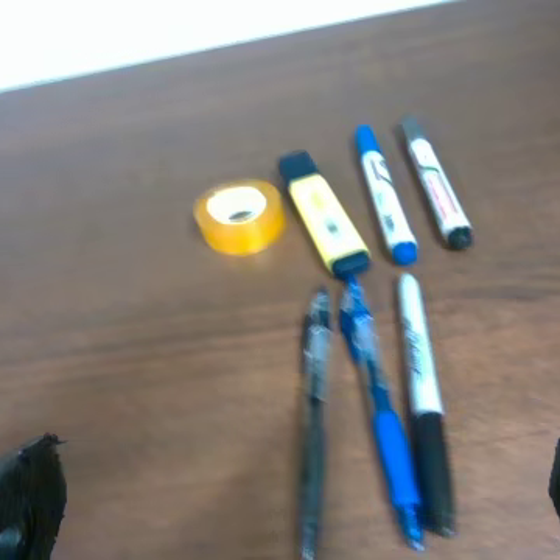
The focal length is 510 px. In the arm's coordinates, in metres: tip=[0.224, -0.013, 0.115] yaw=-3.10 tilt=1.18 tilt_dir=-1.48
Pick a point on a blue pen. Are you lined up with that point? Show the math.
Blue pen: pixel (357, 319)
Going straight down, the gripper lands: below the image
Error right in the image ≈ 0.007 m
Error up in the image ≈ 0.126 m
Image right, in the arm's axes = (cos(yaw), sin(yaw)) = (cos(-3.10), sin(-3.10)) = (-0.999, -0.042)
Image up, in the arm's axes = (-sin(yaw), cos(yaw)) = (0.042, -0.999)
Move = error right × image right + error up × image up = 0.007 × (-0.999, -0.042) + 0.126 × (0.042, -0.999) = (-0.002, -0.126) m
Target = tip + move = (0.224, -0.013) + (-0.002, -0.126) = (0.222, -0.139) m
Length of the move = √((-0.002)² + (-0.126)²) = 0.126 m
Lined up (within 0.02 m)? 0.126 ≥ 0.02, so no
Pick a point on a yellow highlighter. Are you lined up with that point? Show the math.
Yellow highlighter: pixel (333, 232)
Going straight down, the gripper lands: below the image
Error right in the image ≈ -0.003 m
Error up in the image ≈ 0.187 m
Image right, in the arm's axes = (cos(yaw), sin(yaw)) = (cos(-3.10), sin(-3.10)) = (-0.999, -0.042)
Image up, in the arm's axes = (-sin(yaw), cos(yaw)) = (0.042, -0.999)
Move = error right × image right + error up × image up = -0.003 × (-0.999, -0.042) + 0.187 × (0.042, -0.999) = (0.011, -0.187) m
Target = tip + move = (0.224, -0.013) + (0.011, -0.187) = (0.235, -0.200) m
Length of the move = √(0.011² + (-0.187)²) = 0.187 m
Lined up (within 0.02 m)? 0.187 ≥ 0.02, so no
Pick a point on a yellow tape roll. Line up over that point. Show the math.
Yellow tape roll: pixel (240, 209)
Going straight down, the gripper lands: below the image
Error right in the image ≈ -0.063 m
Error up in the image ≈ 0.217 m
Image right, in the arm's axes = (cos(yaw), sin(yaw)) = (cos(-3.10), sin(-3.10)) = (-0.999, -0.042)
Image up, in the arm's axes = (-sin(yaw), cos(yaw)) = (0.042, -0.999)
Move = error right × image right + error up × image up = -0.063 × (-0.999, -0.042) + 0.217 × (0.042, -0.999) = (0.072, -0.214) m
Target = tip + move = (0.224, -0.013) + (0.072, -0.214) = (0.296, -0.227) m
Length of the move = √(0.072² + (-0.214)²) = 0.226 m
Lined up already (within 0.02 m)? 0.226 ≥ 0.02, so no
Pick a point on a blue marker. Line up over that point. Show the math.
Blue marker: pixel (399, 235)
Going straight down, the gripper lands: below the image
Error right in the image ≈ 0.035 m
Error up in the image ≈ 0.180 m
Image right, in the arm's axes = (cos(yaw), sin(yaw)) = (cos(-3.10), sin(-3.10)) = (-0.999, -0.042)
Image up, in the arm's axes = (-sin(yaw), cos(yaw)) = (0.042, -0.999)
Move = error right × image right + error up × image up = 0.035 × (-0.999, -0.042) + 0.180 × (0.042, -0.999) = (-0.027, -0.181) m
Target = tip + move = (0.224, -0.013) + (-0.027, -0.181) = (0.197, -0.194) m
Length of the move = √((-0.027)² + (-0.181)²) = 0.183 m
Lined up already (within 0.02 m)? 0.183 ≥ 0.02, so no
